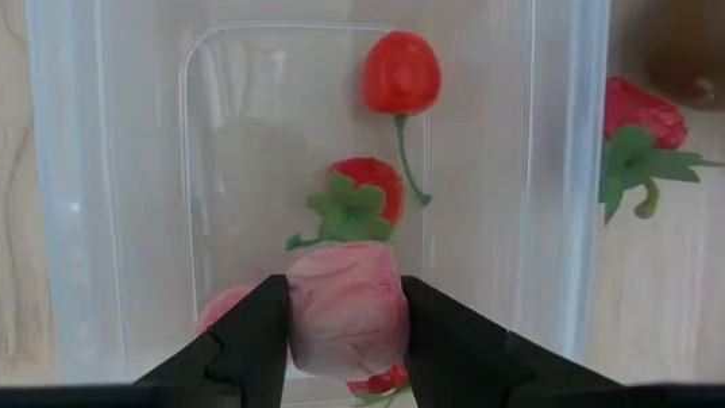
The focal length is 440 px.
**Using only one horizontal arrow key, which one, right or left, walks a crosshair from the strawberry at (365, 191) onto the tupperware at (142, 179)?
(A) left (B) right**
A

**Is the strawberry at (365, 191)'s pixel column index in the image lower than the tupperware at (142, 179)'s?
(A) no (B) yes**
A

